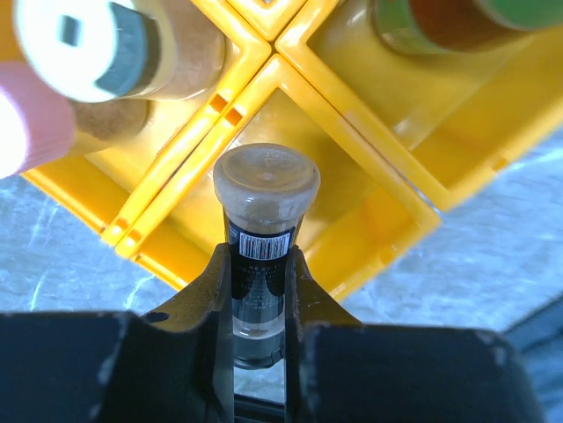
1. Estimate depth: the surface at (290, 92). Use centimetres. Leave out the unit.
15.6
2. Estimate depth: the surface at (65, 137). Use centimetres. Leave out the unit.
16.5
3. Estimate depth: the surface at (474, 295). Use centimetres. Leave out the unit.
28.7
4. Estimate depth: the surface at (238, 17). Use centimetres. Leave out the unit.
14.6
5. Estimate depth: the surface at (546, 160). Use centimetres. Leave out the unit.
23.8
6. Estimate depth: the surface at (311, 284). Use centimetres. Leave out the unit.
10.1
